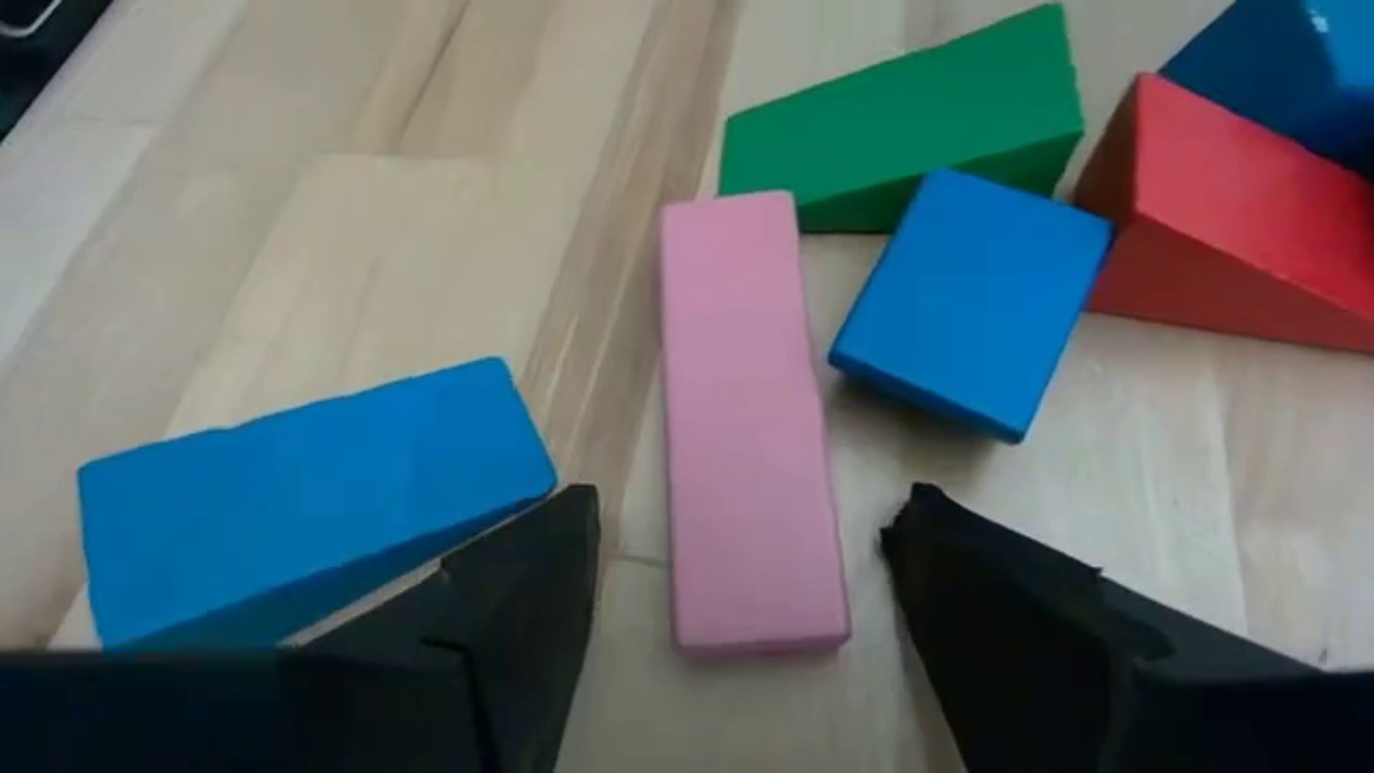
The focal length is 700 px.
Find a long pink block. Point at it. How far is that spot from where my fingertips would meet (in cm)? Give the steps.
Where the fingertips would meet: at (756, 508), depth: about 10.9 cm
Long pink block: at (761, 602), depth: about 9.6 cm
Forward = object depth - fingertip depth = 9.6 - 10.9 = -1.3 cm
Right of the fingertips: about -0.1 cm
Down from the fingertips: about 1.1 cm
Total distance = sqrt(forward^2 + right^2 + down^2) = sqrt((-1.3)^2 + (-0.1)^2 + 1.1^2) = 1.7 cm
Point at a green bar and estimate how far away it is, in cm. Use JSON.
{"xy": [967, 106], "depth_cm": 11.8}
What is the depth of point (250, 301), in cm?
14.5
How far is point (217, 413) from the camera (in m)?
0.135
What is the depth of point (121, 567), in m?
0.096
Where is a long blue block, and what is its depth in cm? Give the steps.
Pixel: (254, 518)
Opposite edges: (290, 411), (340, 607)
Apparent size = sqrt((340 - 290)^2 + (607 - 411)^2) = 202 px
True size: about 3.3 cm
Distance from the camera = focal length * true size / apparent size = 700 * 3.3 / 202 = 11.4 cm
